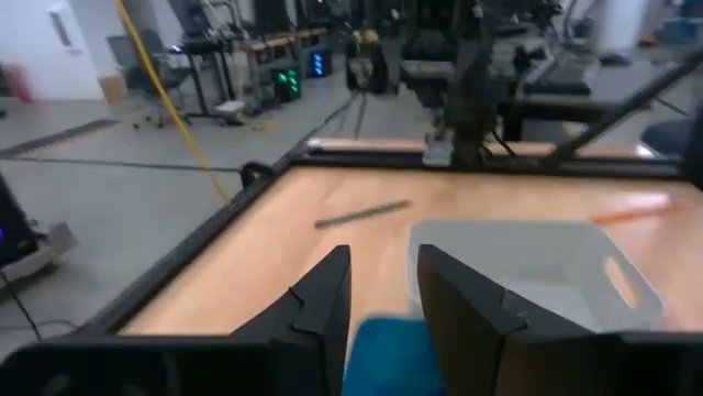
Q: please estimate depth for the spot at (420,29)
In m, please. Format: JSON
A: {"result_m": 0.371}
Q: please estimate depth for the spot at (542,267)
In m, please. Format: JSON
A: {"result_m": 0.396}
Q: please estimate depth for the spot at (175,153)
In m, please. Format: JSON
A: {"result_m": 3.399}
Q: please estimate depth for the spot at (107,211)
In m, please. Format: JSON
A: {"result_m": 2.456}
